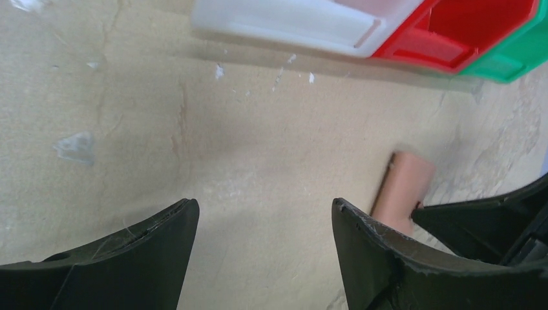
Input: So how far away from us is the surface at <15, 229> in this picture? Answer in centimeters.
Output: 13.0 cm.
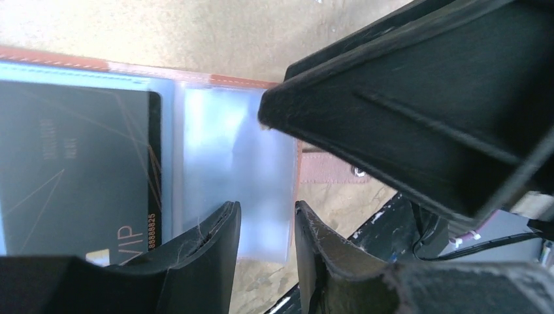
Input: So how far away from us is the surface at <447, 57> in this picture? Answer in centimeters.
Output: 7.6 cm.
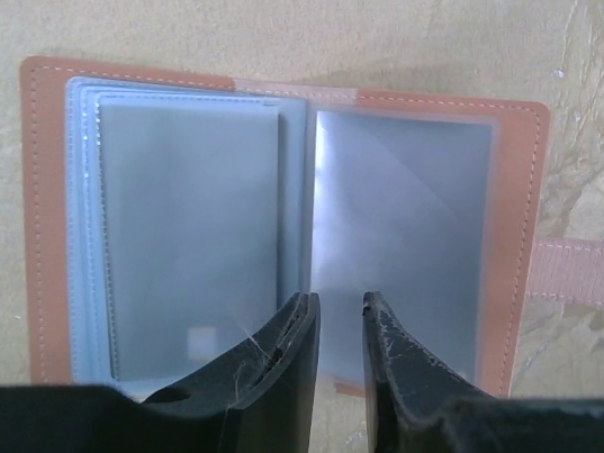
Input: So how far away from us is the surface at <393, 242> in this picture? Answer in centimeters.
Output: 15.3 cm.
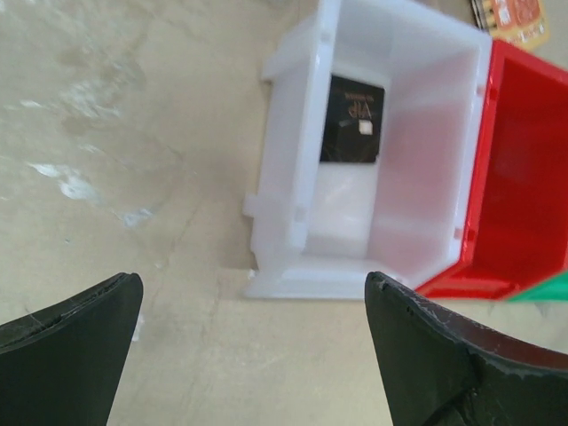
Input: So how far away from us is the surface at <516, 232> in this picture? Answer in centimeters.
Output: 32.5 cm.
